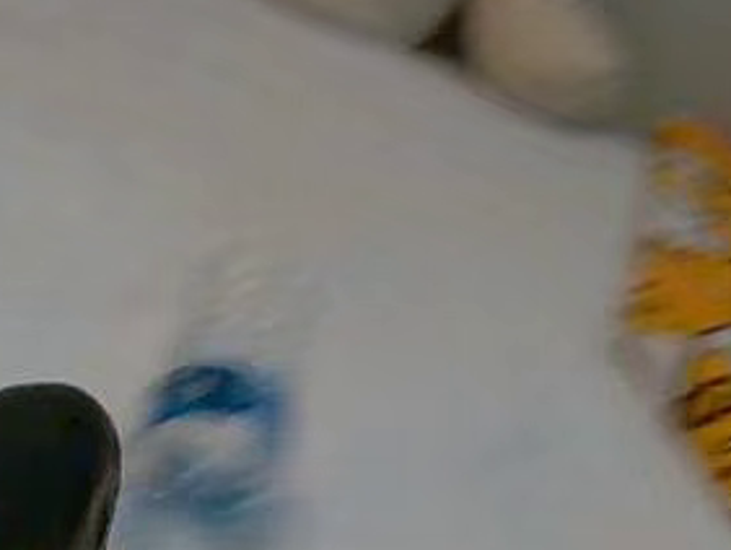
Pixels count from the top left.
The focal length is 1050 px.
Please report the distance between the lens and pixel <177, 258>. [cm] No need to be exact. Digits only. 55
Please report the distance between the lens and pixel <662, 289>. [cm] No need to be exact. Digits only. 78
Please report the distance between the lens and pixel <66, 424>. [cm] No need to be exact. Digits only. 9
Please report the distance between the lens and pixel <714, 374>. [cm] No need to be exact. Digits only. 62
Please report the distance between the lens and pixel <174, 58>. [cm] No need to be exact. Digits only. 90
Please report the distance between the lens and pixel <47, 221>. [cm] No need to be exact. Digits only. 53
